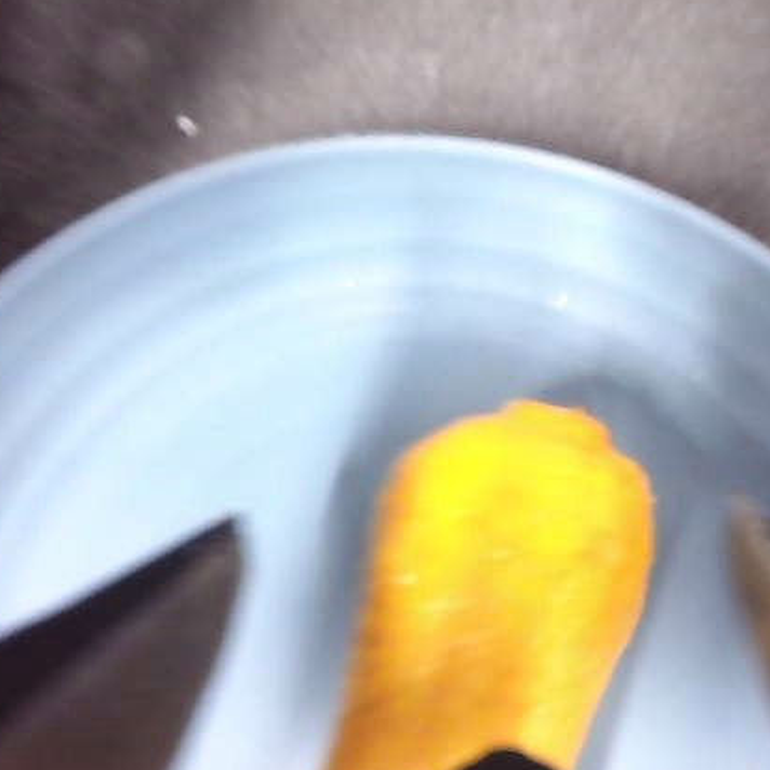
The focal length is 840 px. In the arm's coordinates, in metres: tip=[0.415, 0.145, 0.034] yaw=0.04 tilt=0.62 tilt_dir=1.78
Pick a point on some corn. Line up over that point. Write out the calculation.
Corn: at (506, 616)
Going straight down, the gripper lands at: (492, 535)
Error right in the picture ≈ 0.005 m
Error up in the picture ≈ -0.011 m
Picture right, in the arm's axes = (cos(yaw), sin(yaw)) = (cos(0.04), sin(0.04)) = (0.999, 0.040)
Picture up, in the arm's axes = (-sin(yaw), cos(yaw)) = (-0.040, 0.999)
Move = error right × picture right + error up × picture up = 0.005 × (0.999, 0.040) + (-0.011) × (-0.040, 0.999) = (0.005, -0.011) m
New position = tip + move = (0.415, 0.145) + (0.005, -0.011) = (0.420, 0.134) m
Distance to move = √(0.005² + (-0.011)²) = 0.012 m
Lined up to begin with (within 0.02 m)? 0.012 < 0.02, so yes
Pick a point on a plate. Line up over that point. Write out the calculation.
Plate: at (348, 300)
Going straight down, the gripper lands at: (492, 535)
Error right in the picture ≈ -0.026 m
Error up in the picture ≈ 0.041 m
Picture right, in the arm's axes = (cos(yaw), sin(yaw)) = (cos(0.04), sin(0.04)) = (0.999, 0.040)
Picture up, in the arm's axes = (-sin(yaw), cos(yaw)) = (-0.040, 0.999)
Move = error right × picture right + error up × picture up = -0.026 × (0.999, 0.040) + 0.041 × (-0.040, 0.999) = (-0.028, 0.040) m
New position = tip + move = (0.415, 0.145) + (-0.028, 0.040) = (0.387, 0.185) m
Distance to move = √((-0.028)² + 0.040²) = 0.049 m
Lined up to begin with (within 0.02 m)? 0.049 ≥ 0.02, so no
